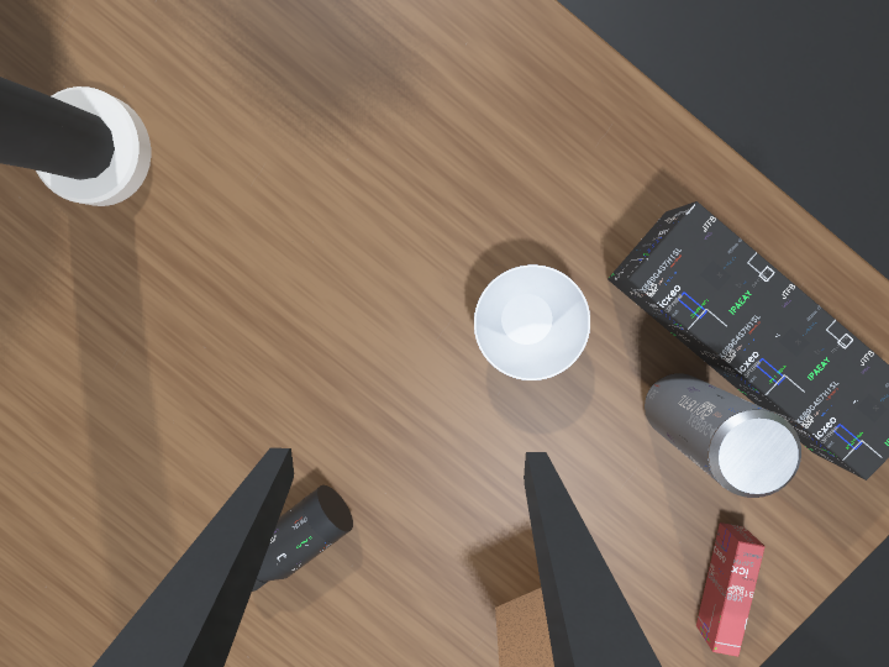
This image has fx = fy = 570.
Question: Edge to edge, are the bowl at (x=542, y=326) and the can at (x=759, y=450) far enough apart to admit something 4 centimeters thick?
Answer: Yes.

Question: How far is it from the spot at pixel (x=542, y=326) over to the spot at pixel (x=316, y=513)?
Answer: 23 centimeters.

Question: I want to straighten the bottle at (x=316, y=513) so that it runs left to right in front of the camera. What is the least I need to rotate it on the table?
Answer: 38 degrees.

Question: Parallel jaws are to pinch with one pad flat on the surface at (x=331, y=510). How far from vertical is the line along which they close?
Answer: 89 degrees.

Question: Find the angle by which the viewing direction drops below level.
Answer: 84 degrees.

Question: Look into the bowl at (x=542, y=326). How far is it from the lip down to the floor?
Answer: 4 centimeters.

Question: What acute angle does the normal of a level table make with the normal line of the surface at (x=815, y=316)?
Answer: 0 degrees.

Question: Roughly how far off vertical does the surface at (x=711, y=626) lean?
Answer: 1 degree.

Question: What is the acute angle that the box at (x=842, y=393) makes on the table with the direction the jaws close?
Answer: 39 degrees.

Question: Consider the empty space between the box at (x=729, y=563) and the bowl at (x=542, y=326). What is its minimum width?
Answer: 19 centimeters.

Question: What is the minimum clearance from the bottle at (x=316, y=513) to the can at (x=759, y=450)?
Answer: 26 centimeters.

